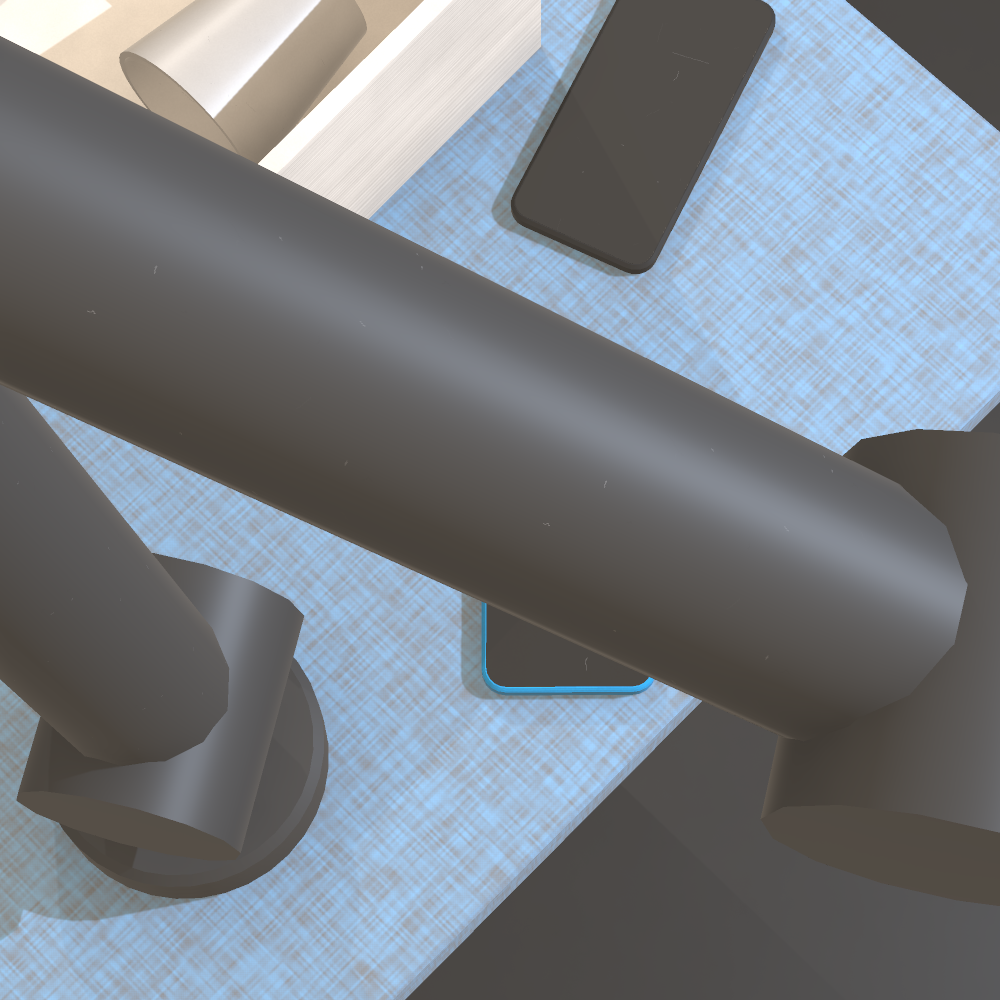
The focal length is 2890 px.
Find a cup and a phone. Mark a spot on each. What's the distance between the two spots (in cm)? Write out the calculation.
Cup: at (242, 66), depth ≈ 121.5 cm
Phone: at (640, 125), depth ≈ 127.7 cm
Difference across the image ≈ 17.1 cm
Depth difference = 127.7 - 121.5 = 6.2 cm
Straight-line distance = √(difference across the image² + depth difference²) = √(17.1² + 6.2²) = 18.2 cm
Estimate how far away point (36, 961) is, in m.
1.176
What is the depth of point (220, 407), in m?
0.616
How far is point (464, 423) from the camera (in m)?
0.629
